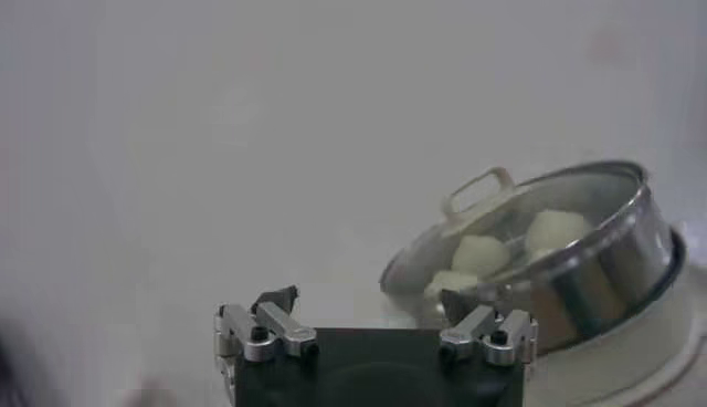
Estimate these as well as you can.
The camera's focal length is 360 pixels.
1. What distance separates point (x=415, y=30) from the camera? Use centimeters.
64 cm
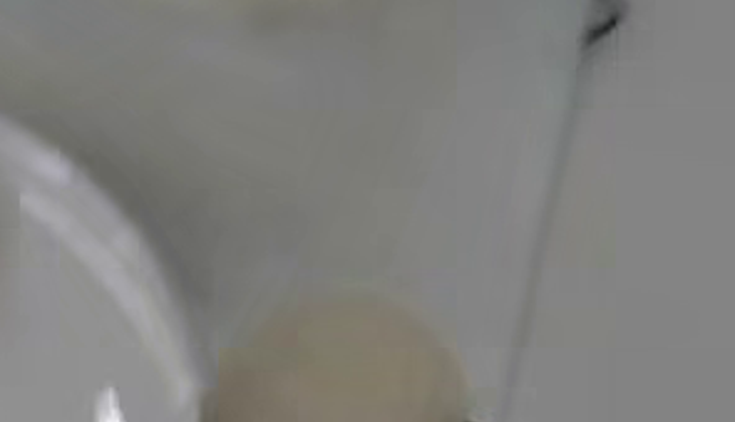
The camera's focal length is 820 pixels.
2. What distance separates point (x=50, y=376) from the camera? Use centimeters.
36 cm
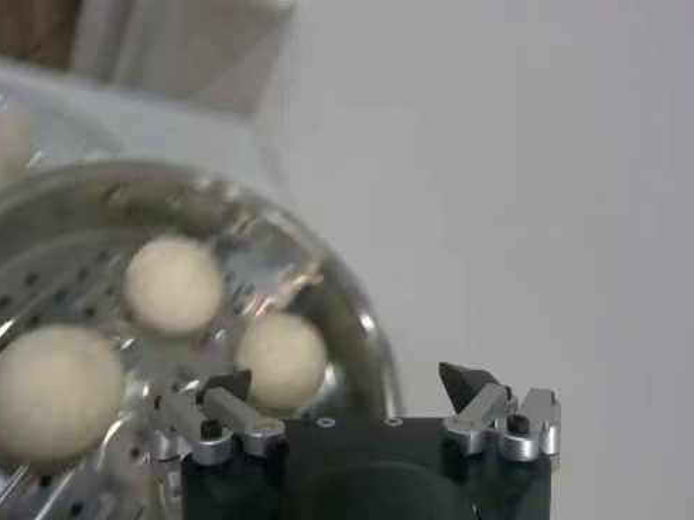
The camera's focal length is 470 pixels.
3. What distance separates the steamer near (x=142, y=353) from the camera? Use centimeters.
33 cm
